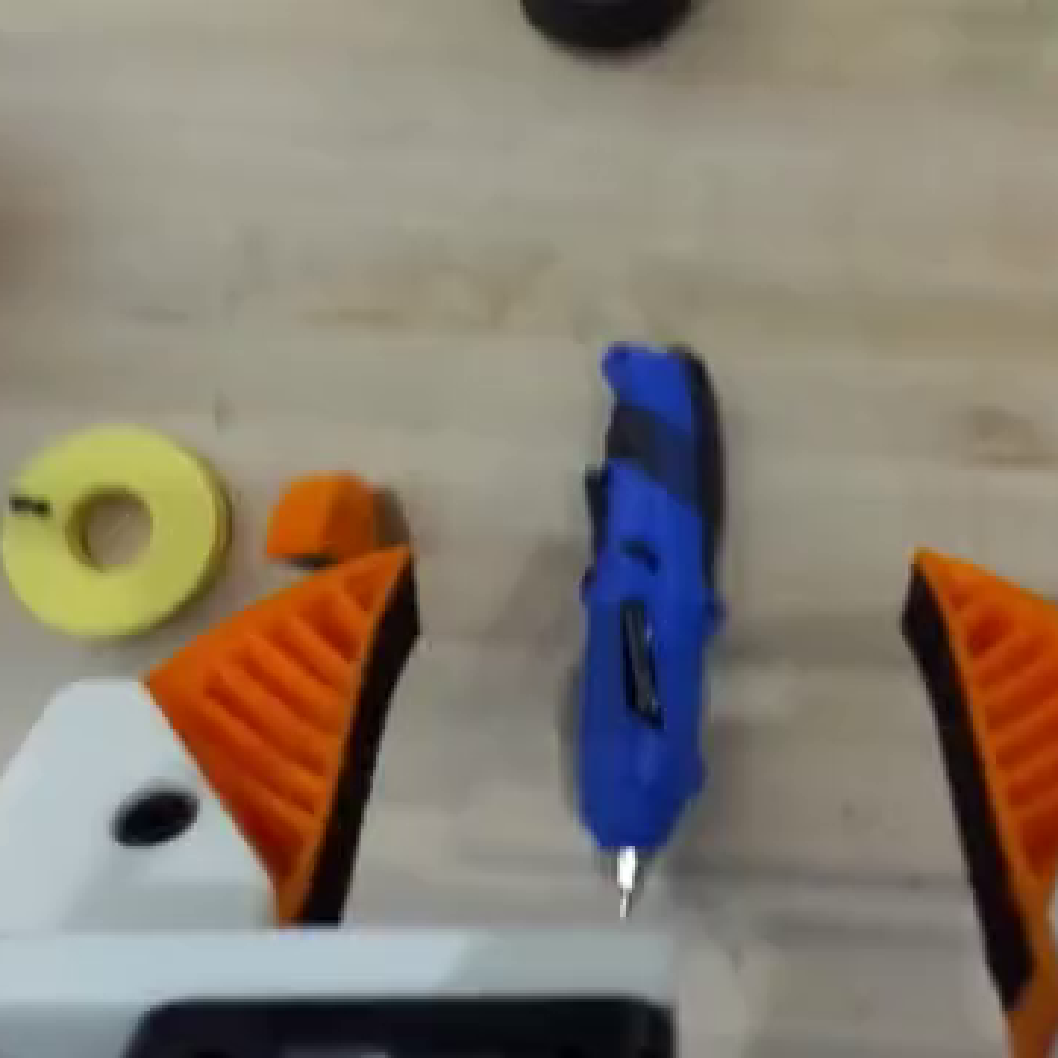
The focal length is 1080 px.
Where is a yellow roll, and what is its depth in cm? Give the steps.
Position in the image: (101, 603)
Edge pixels: (30, 609), (186, 453)
Size in the image = sqrt((186 - 30)^2 + (609 - 453)^2) = 221 px
True size: about 8.9 cm
Depth = focal length * true size / size in the image = 1080 * 8.9 / 221 = 43.5 cm
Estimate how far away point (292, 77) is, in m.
0.507
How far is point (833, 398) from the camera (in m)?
0.475
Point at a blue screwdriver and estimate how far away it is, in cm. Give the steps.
Position in the image: (656, 486)
Edge pixels: (644, 874), (659, 351)
Size in the image = sqrt((659 - 644)^2 + (874 - 351)^2) = 523 px
True size: about 21.2 cm
Depth = focal length * true size / size in the image = 1080 * 21.2 / 523 = 43.8 cm
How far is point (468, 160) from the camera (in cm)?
49.8
